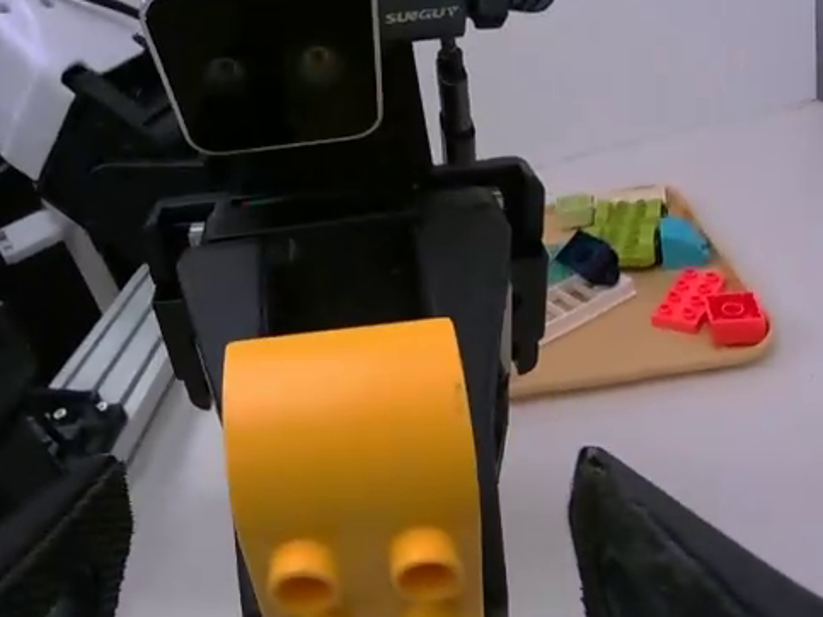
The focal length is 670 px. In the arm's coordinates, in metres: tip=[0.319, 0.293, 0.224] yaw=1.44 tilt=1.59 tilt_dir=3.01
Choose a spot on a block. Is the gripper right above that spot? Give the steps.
Block: at (348, 425)
Going straight down, the gripper lands at: (347, 488)
Error right in the picture: about 0.004 m
Error up in the picture: about -0.003 m
Picture right, in the arm's axes = (cos(yaw), sin(yaw)) = (cos(1.44), sin(1.44)) = (0.130, 0.991)
Picture up, in the arm's axes = (-sin(yaw), cos(yaw)) = (-0.991, 0.130)
Move = error right * picture right + error up * picture up = 0.004 * (0.130, 0.991) + (-0.003) * (-0.991, 0.130) = (0.003, 0.004) m
Goal = tip + move = (0.319, 0.293) + (0.003, 0.004) = (0.322, 0.297) m
Distance to move = sqrt(0.003^2 + 0.004^2) = 0.005 m
Lined up (within 0.02 m)? 0.005 < 0.02, so yes
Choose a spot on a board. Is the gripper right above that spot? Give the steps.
Board: at (614, 360)
Going straight down, the gripper lands at: (347, 488)
Error right in the picture: about 0.124 m
Error up in the picture: about 0.325 m
Picture right, in the arm's axes = (cos(yaw), sin(yaw)) = (cos(1.44), sin(1.44)) = (0.130, 0.991)
Picture up, in the arm's axes = (-sin(yaw), cos(yaw)) = (-0.991, 0.130)
Move = error right * picture right + error up * picture up = 0.124 * (0.130, 0.991) + 0.325 * (-0.991, 0.130) = (-0.306, 0.165) m
Goal = tip + move = (0.319, 0.293) + (-0.306, 0.165) = (0.013, 0.458) m
Distance to move = sqrt((-0.306)^2 + 0.165^2) = 0.348 m
Lined up (within 0.02 m)? 0.348 >= 0.02, so no
